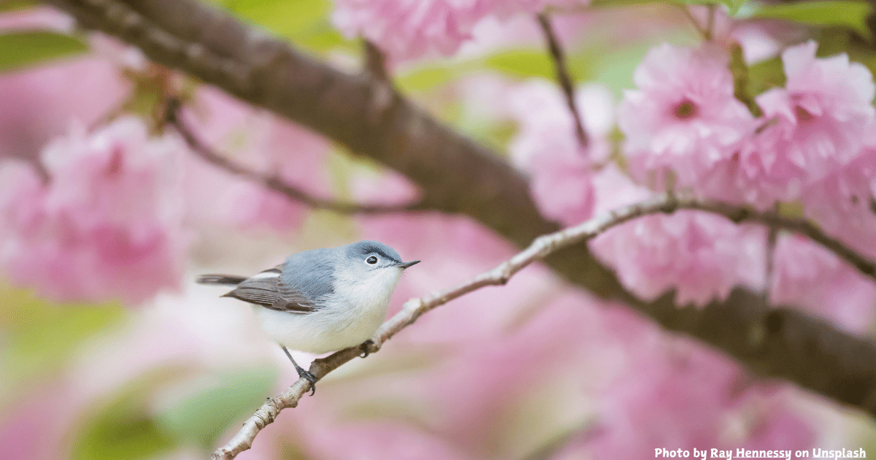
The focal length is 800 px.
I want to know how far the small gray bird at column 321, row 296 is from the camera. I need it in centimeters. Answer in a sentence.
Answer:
Measured from the camera, the small gray bird at column 321, row 296 is 31.6 cm away.
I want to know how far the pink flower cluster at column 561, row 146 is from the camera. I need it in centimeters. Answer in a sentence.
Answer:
Measured from the camera, the pink flower cluster at column 561, row 146 is 45.5 cm away.
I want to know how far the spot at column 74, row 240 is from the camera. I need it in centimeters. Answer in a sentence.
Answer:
Measured from the camera, the spot at column 74, row 240 is 48.5 cm away.
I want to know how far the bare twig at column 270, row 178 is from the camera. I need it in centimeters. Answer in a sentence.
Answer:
Measured from the camera, the bare twig at column 270, row 178 is 48.1 cm away.
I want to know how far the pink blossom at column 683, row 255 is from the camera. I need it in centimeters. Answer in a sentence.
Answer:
Measured from the camera, the pink blossom at column 683, row 255 is 38.3 cm away.
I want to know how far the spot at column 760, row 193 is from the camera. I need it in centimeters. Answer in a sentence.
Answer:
Measured from the camera, the spot at column 760, row 193 is 34.7 cm away.
